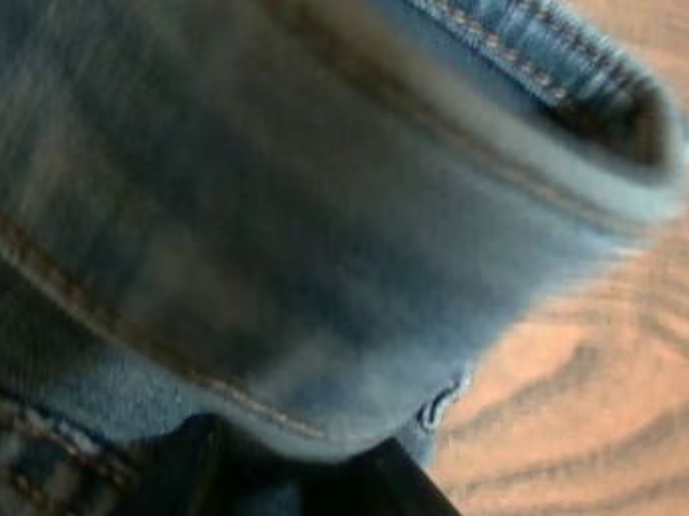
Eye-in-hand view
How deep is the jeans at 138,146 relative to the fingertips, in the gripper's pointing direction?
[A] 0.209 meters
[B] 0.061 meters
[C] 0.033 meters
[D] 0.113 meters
[C] 0.033 meters
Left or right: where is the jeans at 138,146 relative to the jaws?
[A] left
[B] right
[A] left
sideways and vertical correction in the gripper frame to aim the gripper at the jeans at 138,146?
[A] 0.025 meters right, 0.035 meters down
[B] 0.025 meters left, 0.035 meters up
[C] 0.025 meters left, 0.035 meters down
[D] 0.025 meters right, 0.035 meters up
[B] 0.025 meters left, 0.035 meters up
